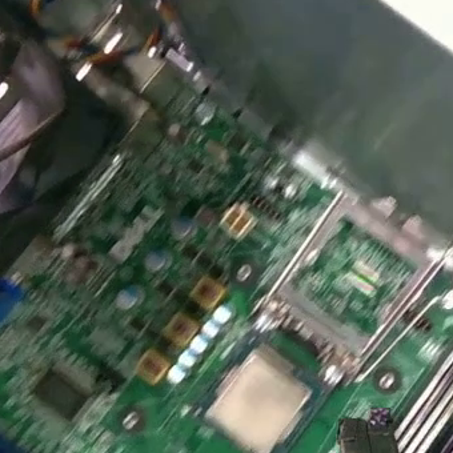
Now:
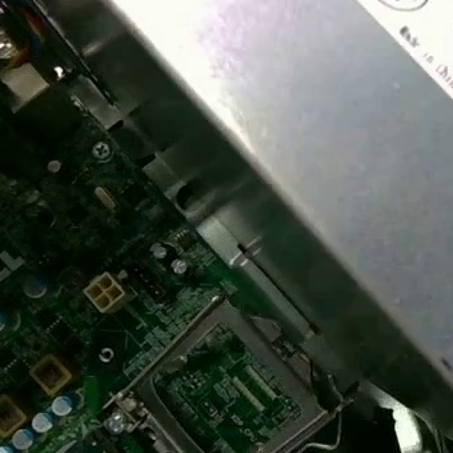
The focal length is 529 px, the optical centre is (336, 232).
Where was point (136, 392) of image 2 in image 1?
[277, 294]
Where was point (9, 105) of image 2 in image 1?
[136, 84]
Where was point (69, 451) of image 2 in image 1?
[233, 350]
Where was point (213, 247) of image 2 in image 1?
[308, 173]
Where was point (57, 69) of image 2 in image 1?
[159, 50]
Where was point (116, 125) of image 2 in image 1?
[208, 89]
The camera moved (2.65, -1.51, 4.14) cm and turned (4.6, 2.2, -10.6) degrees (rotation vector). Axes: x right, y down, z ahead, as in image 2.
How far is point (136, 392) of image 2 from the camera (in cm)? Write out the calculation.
Match in image 1: (277, 294)
Lens distortion: small
Corrected for the turn = (277, 294) rotated by (-4.6, -2.2, 10.6) degrees = (241, 324)
Parallax in x = 241 - 136 = 105 px
Pixels from centre = 241 - 336 = -95 px
Depth = (focal length * move right - pixels from centre * move ahead) / parallax = (529 * 2.65 - (-95) * 4.14) / 105 = (1401.85 - (-393.3)) / 105 = 1795.15 / 105 = 17.1 cm
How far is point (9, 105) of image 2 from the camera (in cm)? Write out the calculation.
Match in image 1: (136, 84)
Lens distortion: small
Corrected for the turn = (136, 84) rotated by (-4.6, -2.2, 10.6) degrees = (144, 91)
Parallax in x = 144 - 9 = 135 px
Pixels from centre = 144 - 336 = -192 px
Depth = (focal length * move right - pixels from centre * move ahead) / parallax = (529 * 2.65 - (-192) * 4.14) / 135 = (1401.85 - (-794.88)) / 135 = 2196.73 / 135 = 16.3 cm
